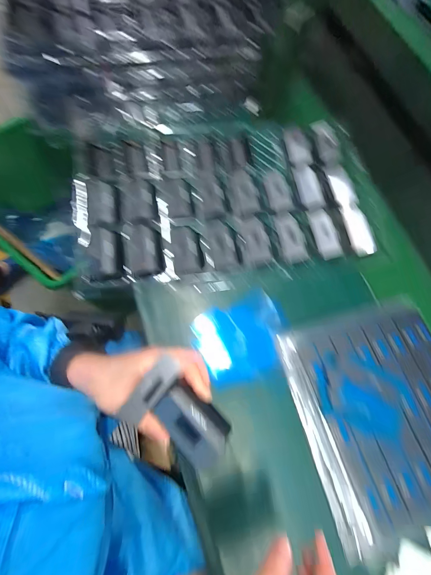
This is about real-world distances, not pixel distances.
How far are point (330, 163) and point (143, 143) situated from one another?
0.337 metres

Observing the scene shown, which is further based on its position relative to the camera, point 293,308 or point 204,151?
point 204,151

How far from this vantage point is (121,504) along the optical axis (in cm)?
36.0

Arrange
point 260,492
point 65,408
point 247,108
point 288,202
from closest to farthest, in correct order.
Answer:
point 65,408 < point 260,492 < point 288,202 < point 247,108

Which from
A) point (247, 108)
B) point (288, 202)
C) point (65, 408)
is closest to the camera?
point (65, 408)

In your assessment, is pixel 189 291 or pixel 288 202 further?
pixel 288 202

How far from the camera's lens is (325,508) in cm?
31.9

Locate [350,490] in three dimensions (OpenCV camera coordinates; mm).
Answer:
(160, 240, 300)

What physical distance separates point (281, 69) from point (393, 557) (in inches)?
28.26

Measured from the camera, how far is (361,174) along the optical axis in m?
0.453

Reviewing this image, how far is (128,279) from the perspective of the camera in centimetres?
36.8

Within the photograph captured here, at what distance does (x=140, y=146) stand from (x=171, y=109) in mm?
99

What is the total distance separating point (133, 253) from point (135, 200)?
0.093 metres

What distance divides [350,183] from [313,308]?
0.237 m

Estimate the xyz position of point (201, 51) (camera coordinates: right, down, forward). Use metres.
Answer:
(-0.022, -0.378, 0.406)

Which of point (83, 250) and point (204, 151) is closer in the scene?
point (83, 250)

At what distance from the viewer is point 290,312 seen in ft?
1.240

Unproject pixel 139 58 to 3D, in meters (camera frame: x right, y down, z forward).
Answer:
(-0.117, -0.352, 0.389)

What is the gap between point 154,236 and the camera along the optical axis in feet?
1.259

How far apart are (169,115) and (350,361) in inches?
20.67

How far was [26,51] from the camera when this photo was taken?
1.156ft

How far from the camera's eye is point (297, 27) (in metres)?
0.363

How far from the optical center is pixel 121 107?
452mm
